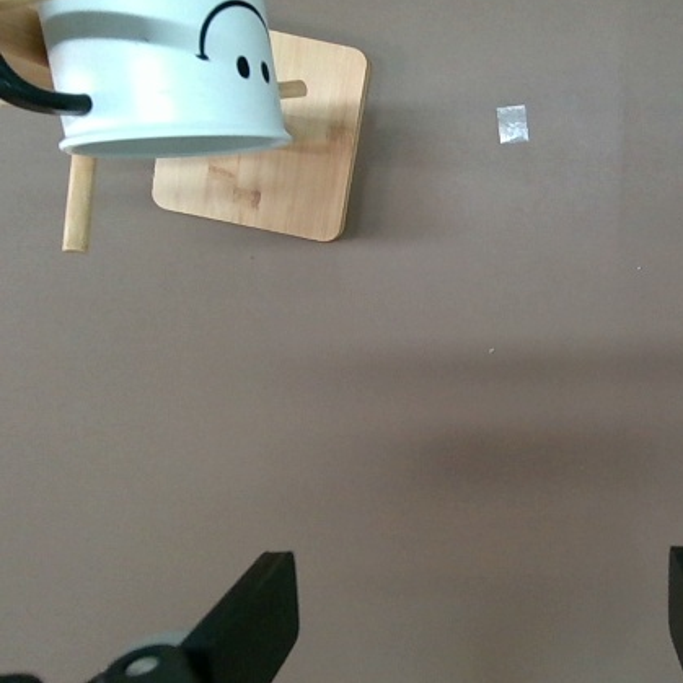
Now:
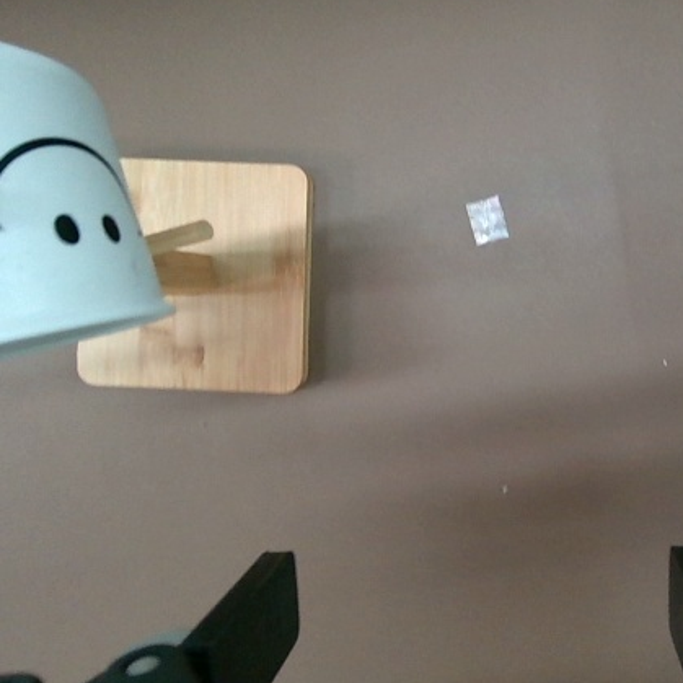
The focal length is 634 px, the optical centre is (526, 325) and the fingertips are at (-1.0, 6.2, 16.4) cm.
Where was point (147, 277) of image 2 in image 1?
[279, 113]
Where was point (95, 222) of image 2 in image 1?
[257, 65]
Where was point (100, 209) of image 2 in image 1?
[260, 57]
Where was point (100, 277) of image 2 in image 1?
[255, 105]
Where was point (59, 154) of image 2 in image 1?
[242, 13]
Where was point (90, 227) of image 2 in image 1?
[255, 68]
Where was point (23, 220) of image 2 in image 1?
[220, 55]
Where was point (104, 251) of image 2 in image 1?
[260, 87]
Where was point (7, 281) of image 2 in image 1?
[207, 94]
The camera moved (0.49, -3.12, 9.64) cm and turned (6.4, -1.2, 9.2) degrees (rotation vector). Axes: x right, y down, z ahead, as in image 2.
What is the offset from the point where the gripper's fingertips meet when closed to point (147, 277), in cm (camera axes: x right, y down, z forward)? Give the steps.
In image 1: (279, 113)
Lens distortion: small
Corrected for the turn = (279, 113) rotated by (-6.4, 1.2, -9.2) degrees = (276, 229)
Shift in x = 276 - 147 = 129 px
Pixels from centre = 276 - 526 = -250 px
Depth = (focal length × move right - pixels from centre × move ahead) / shift = (634 × 0.49 - (-250) × 9.64) / 129 = (310.66 - (-2410)) / 129 = 2720.66 / 129 = 21.1 cm
Right of the camera ≈ -12.8 cm
Down from the camera ≈ -1.6 cm
Offset = (right, down, depth) - fingertips = (-12.8, -1.6, 21.1) - (-1.0, 6.2, 16.4) = (-11.8, -7.8, 4.7) cm
Between the fingers? no
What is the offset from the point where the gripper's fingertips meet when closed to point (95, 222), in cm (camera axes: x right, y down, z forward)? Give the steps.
In image 1: (257, 65)
Lens distortion: small
Corrected for the turn = (257, 65) rotated by (-6.4, 1.2, -9.2) degrees = (251, 189)
Shift in x = 251 - 95 = 156 px
Pixels from centre = 251 - 526 = -275 px
Depth = (focal length × move right - pixels from centre × move ahead) / shift = (634 × 0.49 - (-275) × 9.64) / 156 = (310.66 - (-2651)) / 156 = 2961.66 / 156 = 19.0 cm
Right of the camera ≈ -13.1 cm
Down from the camera ≈ -3.1 cm
Offset = (right, down, depth) - fingertips = (-13.1, -3.1, 19.0) - (-1.0, 6.2, 16.4) = (-12.1, -9.3, 2.6) cm
Between the fingers? no
